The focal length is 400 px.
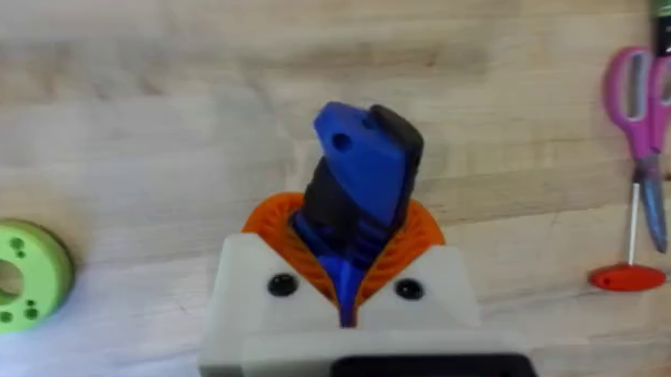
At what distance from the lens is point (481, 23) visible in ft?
1.128

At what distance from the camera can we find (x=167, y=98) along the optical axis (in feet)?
1.053

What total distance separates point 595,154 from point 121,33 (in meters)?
0.437

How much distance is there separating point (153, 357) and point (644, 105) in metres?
0.506

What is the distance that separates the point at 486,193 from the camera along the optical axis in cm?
37.6

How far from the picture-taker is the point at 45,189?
1.054ft

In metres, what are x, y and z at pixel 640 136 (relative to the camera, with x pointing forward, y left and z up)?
(0.376, -0.293, 0.050)

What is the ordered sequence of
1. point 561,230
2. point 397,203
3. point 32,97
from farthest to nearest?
point 561,230 > point 32,97 > point 397,203

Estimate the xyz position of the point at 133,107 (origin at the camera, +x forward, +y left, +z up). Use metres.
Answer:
(0.319, 0.162, 0.065)

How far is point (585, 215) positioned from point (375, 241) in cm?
32.7

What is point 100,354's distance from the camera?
0.350 meters

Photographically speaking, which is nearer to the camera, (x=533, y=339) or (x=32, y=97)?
(x=32, y=97)

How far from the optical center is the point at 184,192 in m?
0.337

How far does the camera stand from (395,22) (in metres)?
0.334

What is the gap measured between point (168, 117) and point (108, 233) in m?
0.110

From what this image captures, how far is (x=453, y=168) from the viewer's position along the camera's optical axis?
0.367 metres

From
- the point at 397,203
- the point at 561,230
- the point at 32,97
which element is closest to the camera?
the point at 397,203

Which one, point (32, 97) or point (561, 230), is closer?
point (32, 97)

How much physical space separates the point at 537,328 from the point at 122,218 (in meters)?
0.411

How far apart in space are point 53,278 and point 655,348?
592mm

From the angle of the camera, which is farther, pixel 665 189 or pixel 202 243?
pixel 665 189

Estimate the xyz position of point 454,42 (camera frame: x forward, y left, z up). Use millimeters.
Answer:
(344, -104, 128)

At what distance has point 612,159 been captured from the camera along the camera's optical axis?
1.273 ft
